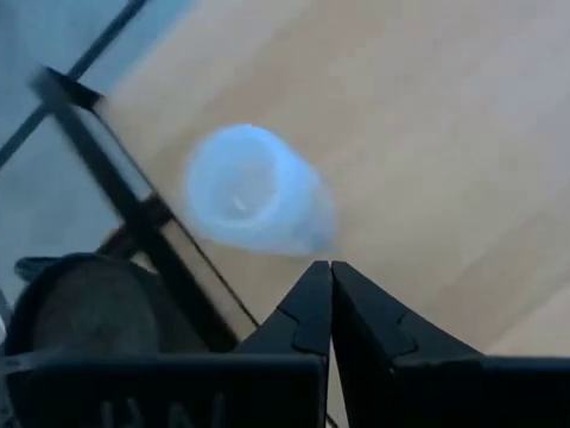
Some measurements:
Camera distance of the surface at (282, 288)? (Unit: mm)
Approx. 152 mm

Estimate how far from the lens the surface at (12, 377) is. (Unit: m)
Approx. 0.247 m

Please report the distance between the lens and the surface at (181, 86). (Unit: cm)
Approx. 18.1 cm

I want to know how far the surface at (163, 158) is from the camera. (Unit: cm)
Approx. 17.8 cm

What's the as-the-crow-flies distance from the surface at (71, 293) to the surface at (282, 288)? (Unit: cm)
Approx. 18.1 cm

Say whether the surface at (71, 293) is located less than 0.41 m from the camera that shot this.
Yep

